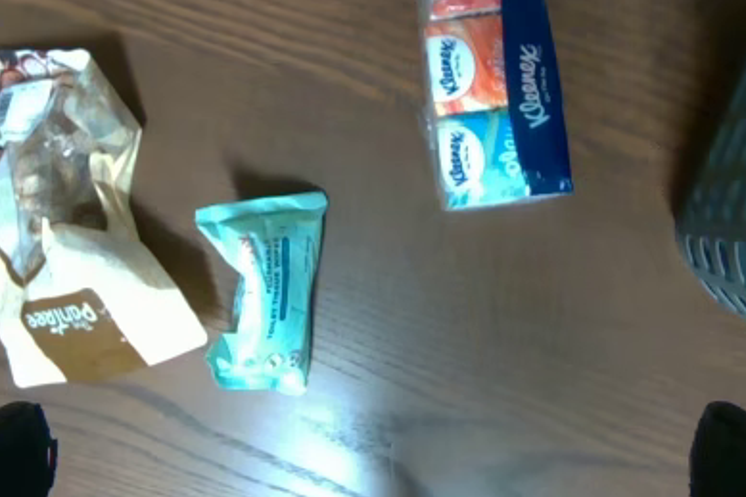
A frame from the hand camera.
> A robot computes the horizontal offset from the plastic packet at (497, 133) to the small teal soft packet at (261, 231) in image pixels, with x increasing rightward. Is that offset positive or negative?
negative
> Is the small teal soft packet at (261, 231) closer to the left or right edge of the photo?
left
